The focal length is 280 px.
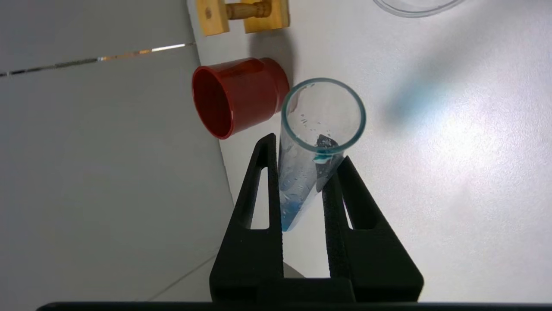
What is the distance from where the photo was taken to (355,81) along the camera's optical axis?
0.27 meters

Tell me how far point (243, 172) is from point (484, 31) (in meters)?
0.40

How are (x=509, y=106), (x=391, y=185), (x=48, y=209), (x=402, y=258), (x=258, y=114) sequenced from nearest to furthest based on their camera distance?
(x=402, y=258), (x=509, y=106), (x=391, y=185), (x=258, y=114), (x=48, y=209)

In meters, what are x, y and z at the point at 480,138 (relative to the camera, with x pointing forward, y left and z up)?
(0.207, -0.155, 0.012)

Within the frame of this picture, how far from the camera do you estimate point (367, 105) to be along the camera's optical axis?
0.27 metres

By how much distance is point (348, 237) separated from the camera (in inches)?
3.10

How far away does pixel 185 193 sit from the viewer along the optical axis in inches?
20.24

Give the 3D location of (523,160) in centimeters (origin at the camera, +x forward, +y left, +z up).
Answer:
(19.3, -17.5, -0.5)

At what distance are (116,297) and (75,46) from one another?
0.40 m

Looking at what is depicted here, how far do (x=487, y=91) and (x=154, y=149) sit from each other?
437 mm

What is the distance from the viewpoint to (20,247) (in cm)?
36.9

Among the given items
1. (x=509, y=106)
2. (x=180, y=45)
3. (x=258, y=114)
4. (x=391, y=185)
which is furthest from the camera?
(x=180, y=45)

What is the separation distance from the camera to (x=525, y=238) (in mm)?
210

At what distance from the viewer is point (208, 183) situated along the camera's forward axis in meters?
0.54

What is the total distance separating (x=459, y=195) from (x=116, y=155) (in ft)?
1.44

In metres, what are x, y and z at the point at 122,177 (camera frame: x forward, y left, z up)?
(0.434, 0.237, -0.037)

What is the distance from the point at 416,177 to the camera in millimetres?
258

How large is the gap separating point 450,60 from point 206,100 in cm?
25.2

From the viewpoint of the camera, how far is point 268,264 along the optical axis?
0.239 feet

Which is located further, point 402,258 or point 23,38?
point 23,38

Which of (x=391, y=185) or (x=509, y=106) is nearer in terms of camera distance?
(x=509, y=106)

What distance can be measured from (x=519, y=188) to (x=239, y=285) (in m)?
0.23

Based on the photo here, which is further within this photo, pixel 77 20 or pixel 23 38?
pixel 77 20
